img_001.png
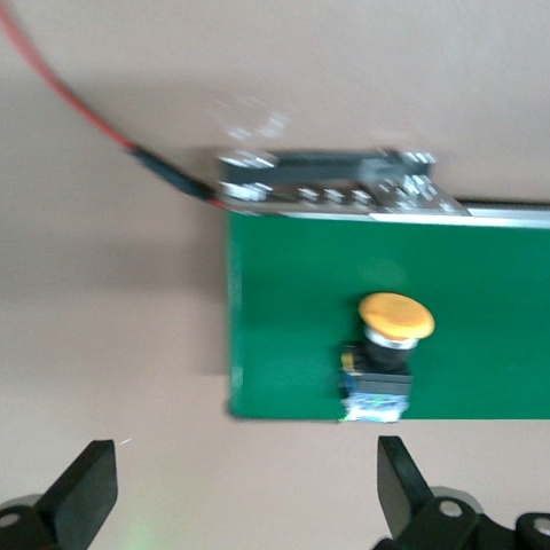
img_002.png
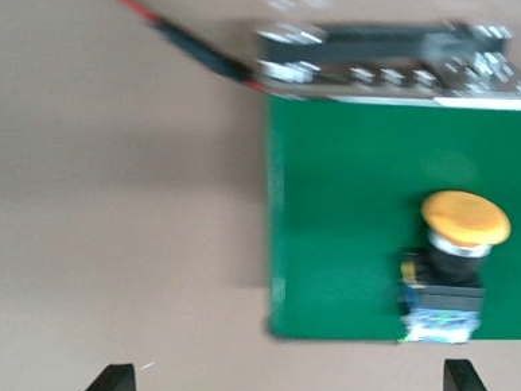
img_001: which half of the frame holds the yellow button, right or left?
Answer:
right
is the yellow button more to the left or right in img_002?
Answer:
right
